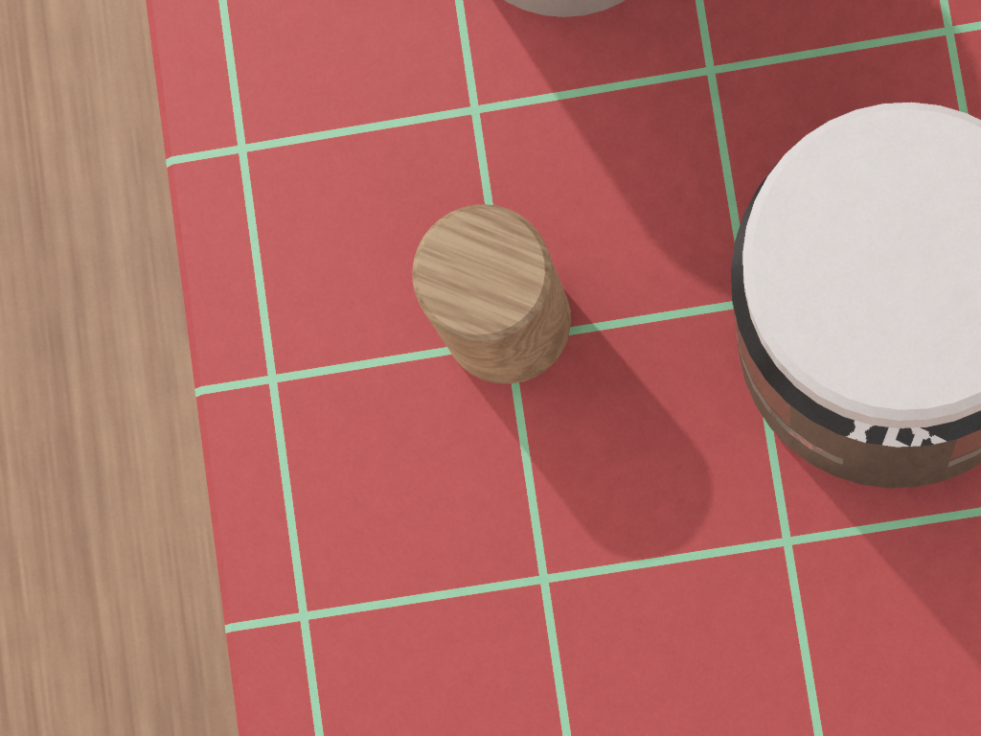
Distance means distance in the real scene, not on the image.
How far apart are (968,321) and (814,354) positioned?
0.109 ft

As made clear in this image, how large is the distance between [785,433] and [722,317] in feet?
0.140

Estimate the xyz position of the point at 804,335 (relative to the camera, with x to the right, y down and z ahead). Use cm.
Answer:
(6.7, -0.7, 64.4)

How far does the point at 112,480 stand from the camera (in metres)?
1.559

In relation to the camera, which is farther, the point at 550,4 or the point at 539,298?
the point at 550,4

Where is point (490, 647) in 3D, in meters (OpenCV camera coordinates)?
(0.000, 0.068, 0.734)

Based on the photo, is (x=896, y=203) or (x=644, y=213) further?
(x=644, y=213)

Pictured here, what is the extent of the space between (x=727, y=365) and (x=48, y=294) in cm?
88.9

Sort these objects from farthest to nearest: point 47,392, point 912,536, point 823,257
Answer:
1. point 47,392
2. point 912,536
3. point 823,257

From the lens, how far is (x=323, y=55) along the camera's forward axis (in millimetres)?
764

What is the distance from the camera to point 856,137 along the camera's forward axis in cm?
65.0

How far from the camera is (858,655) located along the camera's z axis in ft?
2.378

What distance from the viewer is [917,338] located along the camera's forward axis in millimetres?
642

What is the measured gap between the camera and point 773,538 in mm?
732

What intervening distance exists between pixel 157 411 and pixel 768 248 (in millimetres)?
945

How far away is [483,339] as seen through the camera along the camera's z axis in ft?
2.251

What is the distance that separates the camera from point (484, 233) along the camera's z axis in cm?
68.9

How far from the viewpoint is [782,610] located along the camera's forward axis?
729mm

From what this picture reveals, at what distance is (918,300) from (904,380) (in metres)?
0.018

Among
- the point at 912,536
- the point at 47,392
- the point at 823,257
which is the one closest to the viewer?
the point at 823,257

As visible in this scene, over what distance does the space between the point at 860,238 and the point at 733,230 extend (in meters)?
0.101

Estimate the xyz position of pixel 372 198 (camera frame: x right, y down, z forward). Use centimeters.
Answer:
(-3.0, -4.2, 75.7)

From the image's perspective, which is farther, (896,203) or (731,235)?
(731,235)
